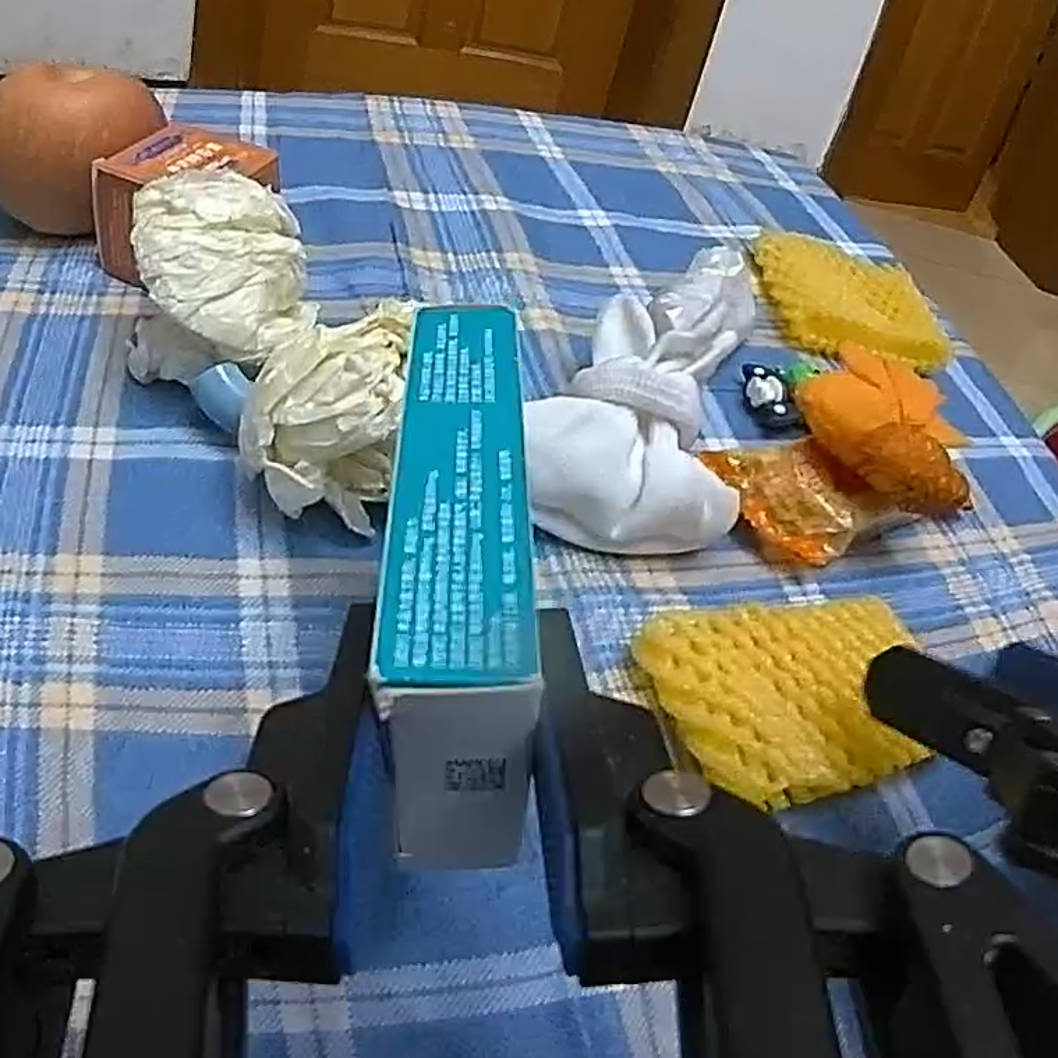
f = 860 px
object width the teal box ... 0.018 m
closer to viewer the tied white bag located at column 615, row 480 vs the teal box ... The teal box
